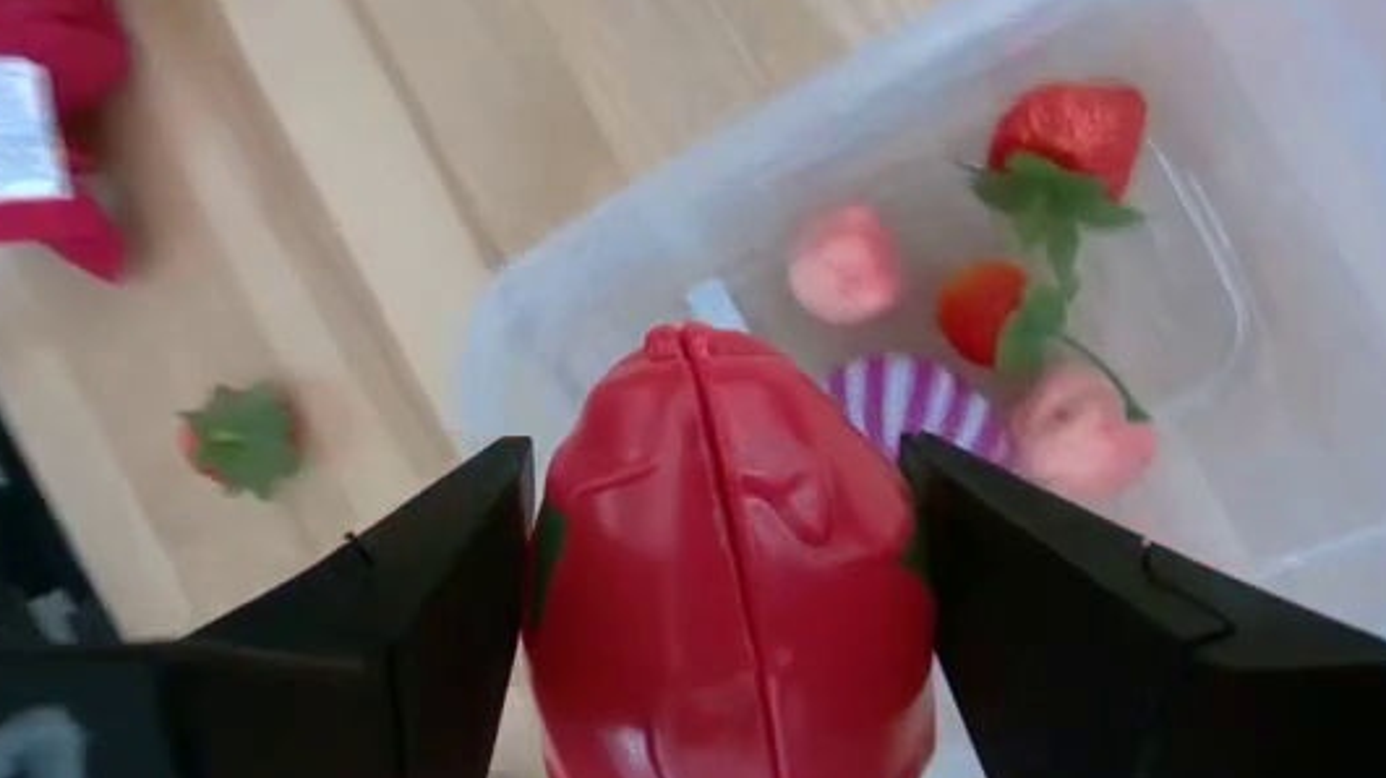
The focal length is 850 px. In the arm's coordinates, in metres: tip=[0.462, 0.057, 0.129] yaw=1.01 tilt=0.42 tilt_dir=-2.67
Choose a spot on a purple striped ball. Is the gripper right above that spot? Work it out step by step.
Purple striped ball: at (904, 398)
Spot straight below the gripper: (713, 468)
Gap right in the image ≈ 0.018 m
Gap up in the image ≈ -0.010 m, after correcting for the viewing angle (in raw pixels, the point is above the landing spot)
Image right, in the arm's axes = (cos(yaw), sin(yaw)) = (cos(1.01), sin(1.01)) = (0.532, 0.847)
Image up, in the arm's axes = (-sin(yaw), cos(yaw)) = (-0.847, 0.532)
Move = gap right · image right + gap up · image up = 0.018 · (0.532, 0.847) + (-0.010) · (-0.847, 0.532) = (0.018, 0.010) m
New position = tip + move = (0.462, 0.057) + (0.018, 0.010) = (0.480, 0.067) m
Distance to move = √(0.018² + 0.010²) = 0.021 m
Lined up (within 0.02 m)? 0.021 ≥ 0.02, so no
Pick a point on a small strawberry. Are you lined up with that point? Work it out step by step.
Small strawberry: at (238, 437)
Spot straight below the gripper: (713, 468)
Gap right in the image ≈ -0.183 m
Gap up in the image ≈ -0.041 m, after correcting for the viewing angle (in raw pixels, the point is above the landing spot)
Image right, in the arm's axes = (cos(yaw), sin(yaw)) = (cos(1.01), sin(1.01)) = (0.532, 0.847)
Image up, in the arm's axes = (-sin(yaw), cos(yaw)) = (-0.847, 0.532)
Move = gap right · image right + gap up · image up = -0.183 · (0.532, 0.847) + (-0.041) · (-0.847, 0.532) = (-0.063, -0.177) m
New position = tip + move = (0.462, 0.057) + (-0.063, -0.177) = (0.399, -0.120) m
Distance to move = √((-0.063)² + (-0.177)²) = 0.188 m
Lined up (within 0.02 m)? 0.188 ≥ 0.02, so no
